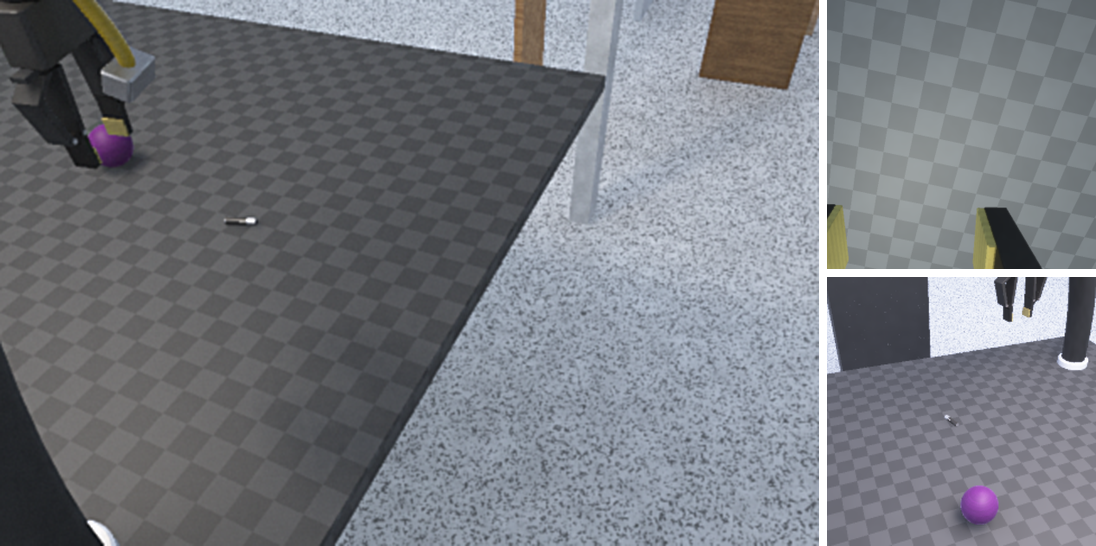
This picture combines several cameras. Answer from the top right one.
**Between the surface at <967, 246> and the surface at <917, 135>, which is nearer the lens?**
The surface at <917, 135>

**What is the true 3D distance from the surface at <1024, 36> to the surface at <967, 246>?**
Roughly 0.293 m

**So how far away from us is the surface at <864, 175> in this picture?**
Roughly 0.332 m

**Between the surface at <931, 175> and the surface at <915, 228>, what's the distance?**
Roughly 0.089 m

**quick q: the surface at <1024, 36> farther from cam than the surface at <915, 228>? Yes or no?**
No

**How far is the surface at <864, 175> located from the surface at <917, 135>?**
Roughly 0.093 m

